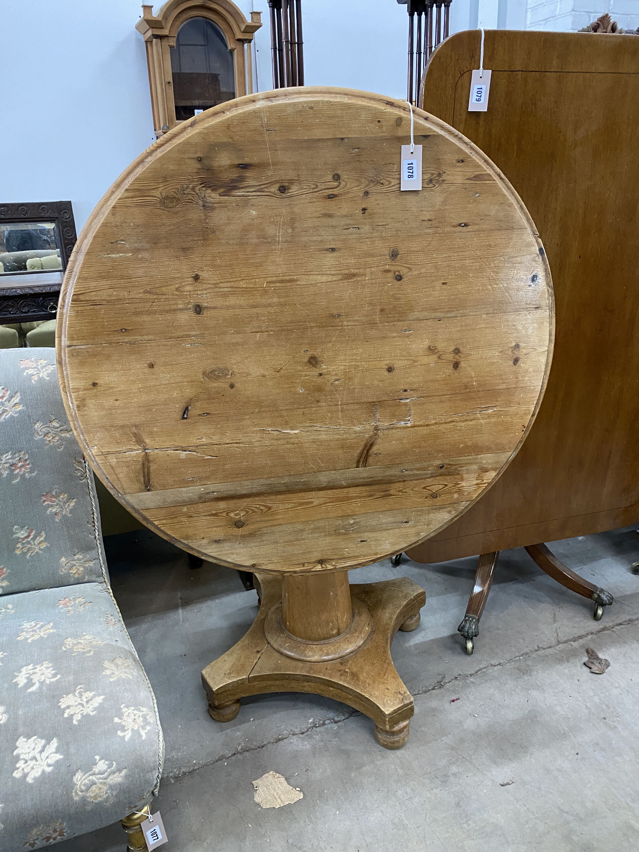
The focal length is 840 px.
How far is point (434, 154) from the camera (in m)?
1.489
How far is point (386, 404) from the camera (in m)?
1.585
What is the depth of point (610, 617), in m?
2.224
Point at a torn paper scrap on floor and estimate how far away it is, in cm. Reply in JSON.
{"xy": [274, 791], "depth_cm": 174.5}
